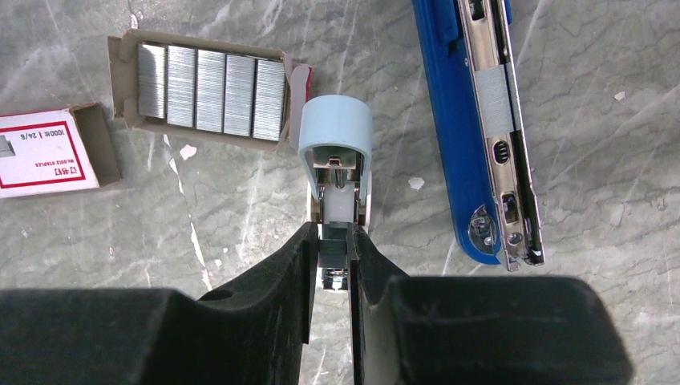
In the pointing direction, the distance still to close between the jaws and the blue stapler at (463, 34) is 0.042 m.
The gripper's remaining advance to be level with the red-and-white box at (58, 158) is 0.030 m.
To bring the tool in line with the blue stapler at (463, 34), nudge it right.
Horizontally, the red-and-white box at (58, 158) is offset from the gripper to the left.
